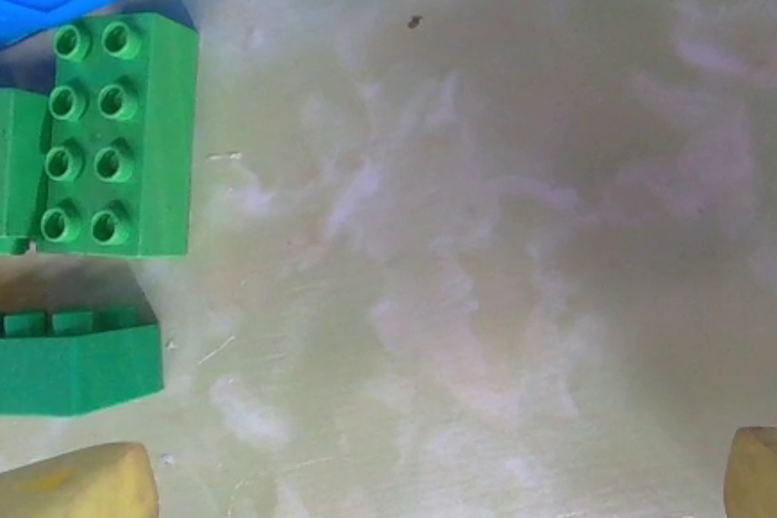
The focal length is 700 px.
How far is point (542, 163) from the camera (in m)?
0.17
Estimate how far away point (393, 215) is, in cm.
17.6
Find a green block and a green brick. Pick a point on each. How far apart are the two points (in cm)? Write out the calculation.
Green block: pixel (122, 102), depth ≈ 17.5 cm
Green brick: pixel (11, 374), depth ≈ 17.1 cm
Gap in the image plane ≈ 7.3 cm
Depth gap = 17.5 − 17.1 = 0.4 cm
Total distance = √(gap in the image plane² + depth gap²) = √(7.3² + 0.4²) = 7.3 cm
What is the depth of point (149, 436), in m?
0.20
